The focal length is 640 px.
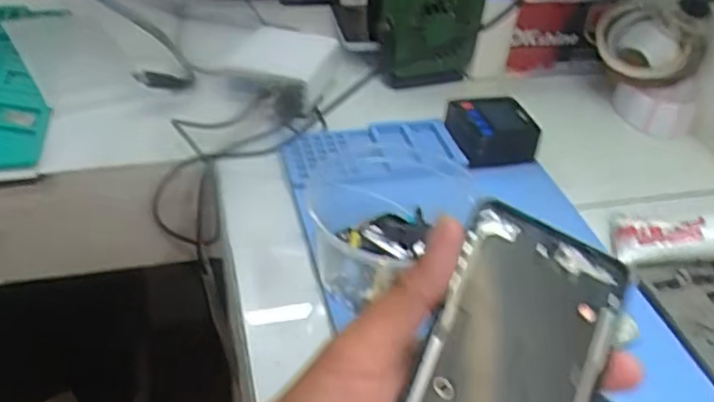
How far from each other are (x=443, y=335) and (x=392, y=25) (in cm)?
43.7

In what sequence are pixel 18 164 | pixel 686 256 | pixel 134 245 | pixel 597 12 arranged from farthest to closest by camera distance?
pixel 597 12 > pixel 134 245 > pixel 18 164 > pixel 686 256

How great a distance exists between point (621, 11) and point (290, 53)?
1.135 ft

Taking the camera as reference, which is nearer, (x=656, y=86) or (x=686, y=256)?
(x=686, y=256)

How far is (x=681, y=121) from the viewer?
608 mm

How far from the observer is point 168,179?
1.744 ft

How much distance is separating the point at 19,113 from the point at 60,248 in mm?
120

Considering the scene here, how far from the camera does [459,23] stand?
631mm

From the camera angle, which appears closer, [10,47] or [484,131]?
[484,131]

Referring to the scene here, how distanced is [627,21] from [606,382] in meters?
0.479

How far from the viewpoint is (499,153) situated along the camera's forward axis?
0.543 metres

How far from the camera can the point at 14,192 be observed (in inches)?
20.04

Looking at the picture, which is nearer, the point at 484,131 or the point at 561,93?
the point at 484,131

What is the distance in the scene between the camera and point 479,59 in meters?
0.664

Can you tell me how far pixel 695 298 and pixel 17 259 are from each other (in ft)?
1.760

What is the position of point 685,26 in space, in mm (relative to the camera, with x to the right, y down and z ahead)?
(296, -157, 567)

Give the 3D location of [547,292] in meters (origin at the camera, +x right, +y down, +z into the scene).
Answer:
(0.077, 0.037, 0.256)

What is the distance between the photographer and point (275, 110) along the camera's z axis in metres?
0.577

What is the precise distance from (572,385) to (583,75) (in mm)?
526

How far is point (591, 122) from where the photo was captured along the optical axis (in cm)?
72.2

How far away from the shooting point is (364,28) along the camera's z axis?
0.821 meters

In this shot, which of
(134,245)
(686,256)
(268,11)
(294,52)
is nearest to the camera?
(686,256)

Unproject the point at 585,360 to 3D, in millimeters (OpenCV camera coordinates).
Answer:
(90, 63, 250)
